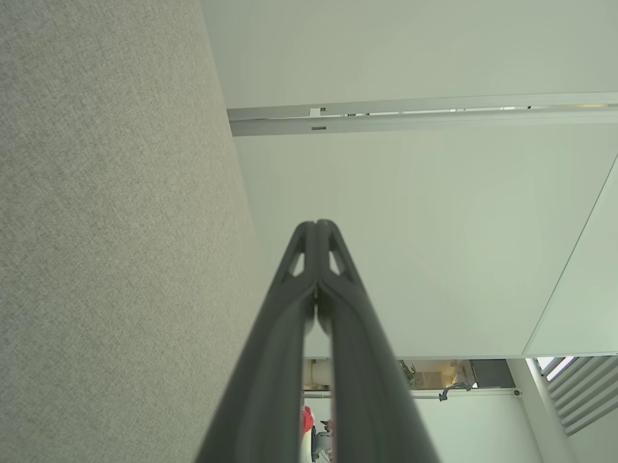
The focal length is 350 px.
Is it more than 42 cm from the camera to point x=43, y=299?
no
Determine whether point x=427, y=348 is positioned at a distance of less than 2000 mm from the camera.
yes
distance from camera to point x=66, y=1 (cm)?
About 17.3 cm.
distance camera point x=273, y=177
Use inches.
Estimated at 35.6 in.
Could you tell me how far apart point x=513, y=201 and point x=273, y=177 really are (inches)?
Somewhere around 24.5 in.
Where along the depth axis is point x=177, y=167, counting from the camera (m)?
Approximately 0.303 m.
